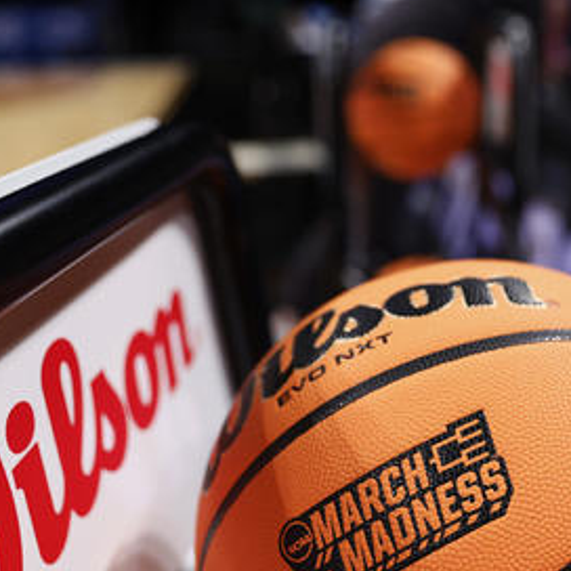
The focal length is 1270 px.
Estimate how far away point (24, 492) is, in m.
0.874
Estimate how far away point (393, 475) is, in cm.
85.7
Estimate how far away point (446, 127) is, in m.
2.183
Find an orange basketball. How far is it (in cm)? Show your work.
Pixel: (412, 108)
Opposite edges: (378, 168), (448, 47)
Size in the image = √((448 - 378)² + (168 - 47)²) = 140 px
Physical size ≈ 24.0 cm
Depth = focal length · physical size / size in the image = 1270 · 24.0 / 140 = 217.7 cm
